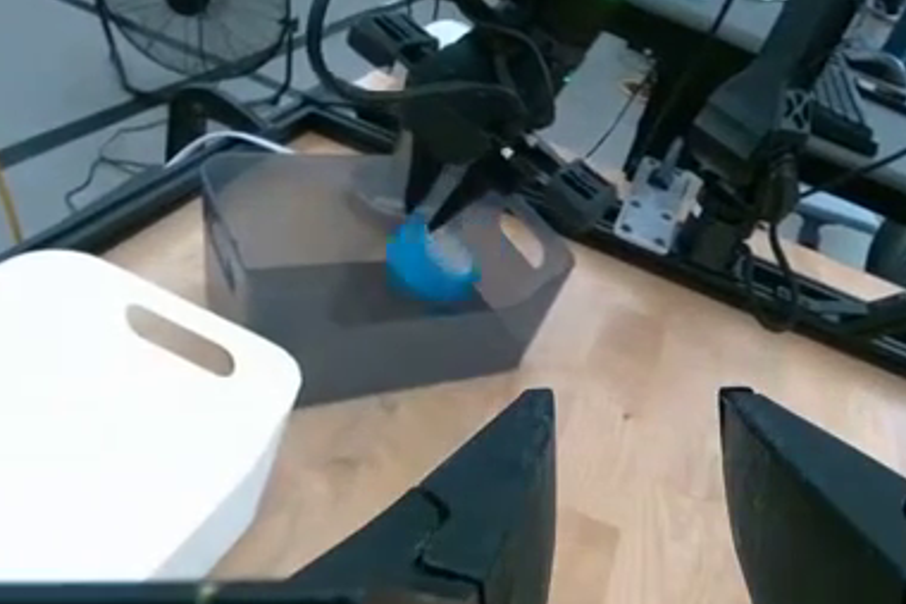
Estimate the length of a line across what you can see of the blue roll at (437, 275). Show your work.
Physical span ≈ 6.5 cm
Edges: (393, 233), (464, 300)
Apparent span = √((464 − 393)² + (300 − 233)²) = 98 px
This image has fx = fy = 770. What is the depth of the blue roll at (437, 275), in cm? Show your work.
Depth = focal length × physical span / apparent span = 770 × 6.5 / 98 = 51.1 cm
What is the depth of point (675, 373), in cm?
55.2
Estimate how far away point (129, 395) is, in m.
0.326
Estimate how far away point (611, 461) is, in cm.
45.9
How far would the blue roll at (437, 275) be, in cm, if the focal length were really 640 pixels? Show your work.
Depth = focal length × physical span / apparent span = 640 × 6.5 / 98 = 42.4 cm
